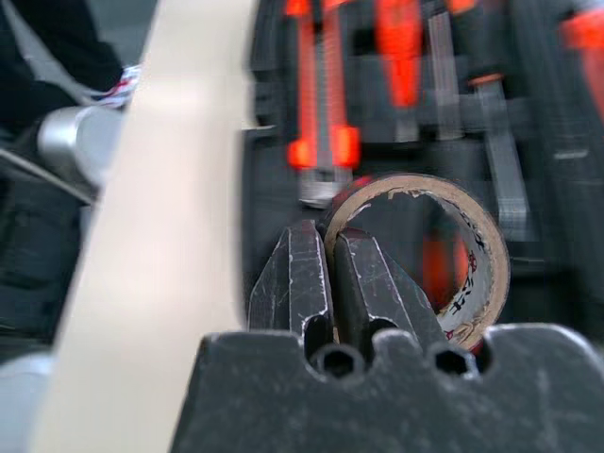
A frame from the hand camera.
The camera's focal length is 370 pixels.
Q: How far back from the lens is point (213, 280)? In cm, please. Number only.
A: 16.8
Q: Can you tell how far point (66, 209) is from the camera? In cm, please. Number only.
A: 31.7
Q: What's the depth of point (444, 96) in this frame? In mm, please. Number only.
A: 170
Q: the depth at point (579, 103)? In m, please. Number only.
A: 0.152
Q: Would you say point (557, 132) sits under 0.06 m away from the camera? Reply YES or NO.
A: NO
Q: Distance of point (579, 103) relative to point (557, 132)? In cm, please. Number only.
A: 1.6
